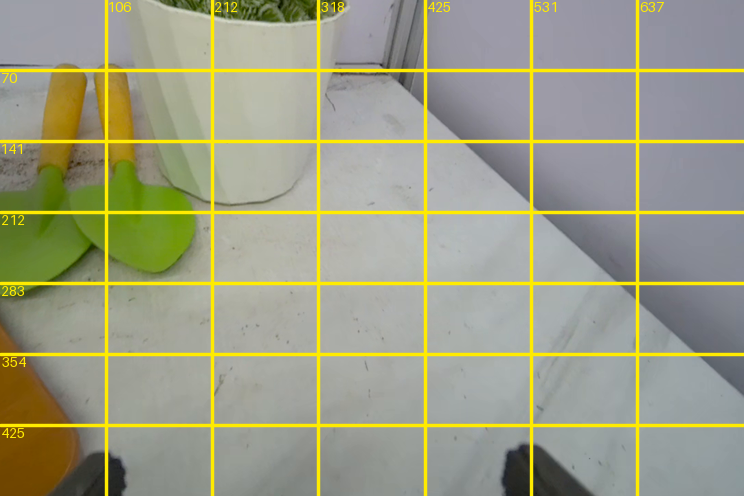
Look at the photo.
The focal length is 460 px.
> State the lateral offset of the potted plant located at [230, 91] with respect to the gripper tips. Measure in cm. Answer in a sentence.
I need to move sideways to line up with the potted plant located at [230, 91], and the move is 4.6 centimeters left.
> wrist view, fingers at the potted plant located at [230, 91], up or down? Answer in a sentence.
In image space, the end effector points at the potted plant located at [230, 91] after moving up.
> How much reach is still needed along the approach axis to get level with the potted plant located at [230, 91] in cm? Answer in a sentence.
The forward offset of the potted plant located at [230, 91] from the gripper's fingertips along the tool axis is 19.1 centimeters.
